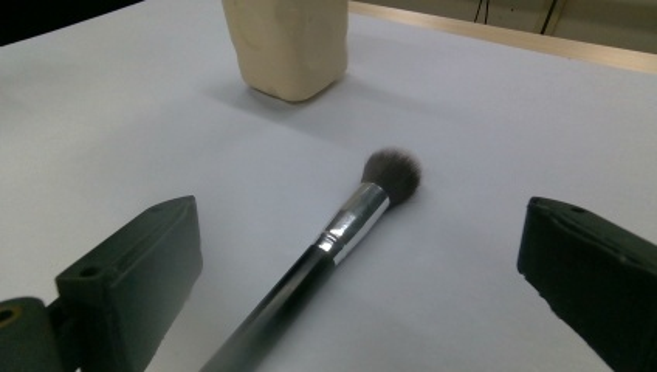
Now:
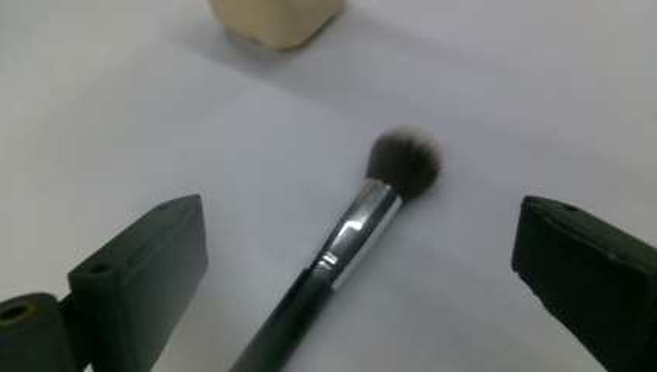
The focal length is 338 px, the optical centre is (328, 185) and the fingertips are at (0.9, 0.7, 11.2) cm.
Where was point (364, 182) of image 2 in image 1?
[359, 186]
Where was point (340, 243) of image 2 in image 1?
[339, 227]
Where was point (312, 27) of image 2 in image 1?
[319, 86]
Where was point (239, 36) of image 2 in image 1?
[260, 92]
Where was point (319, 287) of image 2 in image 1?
[320, 262]
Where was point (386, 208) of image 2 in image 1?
[377, 205]
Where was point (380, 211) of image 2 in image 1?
[371, 207]
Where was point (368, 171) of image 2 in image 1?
[362, 178]
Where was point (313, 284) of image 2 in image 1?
[315, 258]
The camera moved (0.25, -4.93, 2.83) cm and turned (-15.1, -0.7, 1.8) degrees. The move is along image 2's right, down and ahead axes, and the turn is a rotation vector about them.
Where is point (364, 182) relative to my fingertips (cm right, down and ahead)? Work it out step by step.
Same point in image 1: (359, 186)
Lens distortion: small
Without the rotation = (359, 186) rotated by (15.1, 0.7, -1.8) degrees = (363, 94)
Shift in y = 94 - 182 = -88 px
Pixels from centre = 94 - 185 = -91 px
Depth = (focal length * move down - pixels from centre * move ahead) / shift = (338 * (-4.93) - (-91) * 2.83) / (-88) = (-1666.34 - (-257.53)) / (-88) = -1408.81 / (-88) = 16.0 cm
Right of the camera = (x - centre x) * depth / focal length = (364 - 328) * 16.0 / 338 = 1.7 cm
Down from the camera = (y - centre y) * depth / focal length = (182 - 185) * 16.0 / 338 = -0.1 cm
Offset = (right, down, depth) - fingertips = (1.7, -0.1, 16.0) - (0.9, 0.7, 11.2) = (0.8, -0.8, 4.8) cm
Between the fingers? no
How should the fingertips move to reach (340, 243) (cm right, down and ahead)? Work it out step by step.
Same point in image 1: (339, 227)
Lens distortion: small
Without the rotation = (339, 227) rotated by (15.1, 0.7, -1.8) degrees = (343, 137)
Shift in y = 137 - 243 = -106 px
Pixels from centre = 137 - 185 = -48 px
Depth = (focal length * move down - pixels from centre * move ahead) / shift = (338 * (-4.93) - (-48) * 2.83) / (-106) = (-1666.34 - (-135.84)) / (-106) = -1530.5 / (-106) = 14.4 cm
Right of the camera = (x - centre x) * depth / focal length = (340 - 328) * 14.4 / 338 = 0.5 cm
Down from the camera = (y - centre y) * depth / focal length = (243 - 185) * 14.4 / 338 = 2.5 cm
Offset = (right, down, depth) - fingertips = (0.5, 2.5, 14.4) - (0.9, 0.7, 11.2) = (-0.4, 1.8, 3.2) cm
Between the fingers? no
